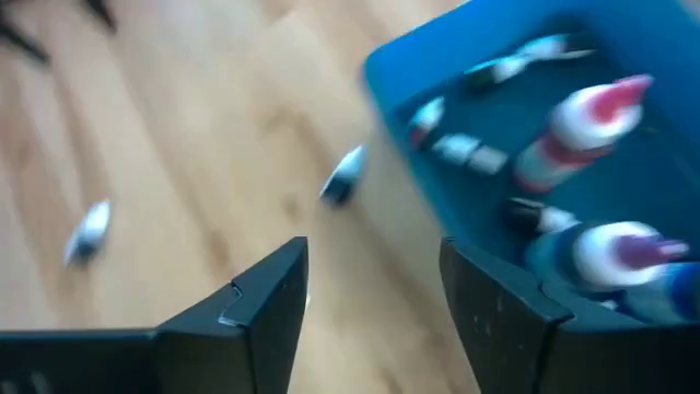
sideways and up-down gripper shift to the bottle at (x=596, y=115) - 10 centimetres right, 3 centimetres up
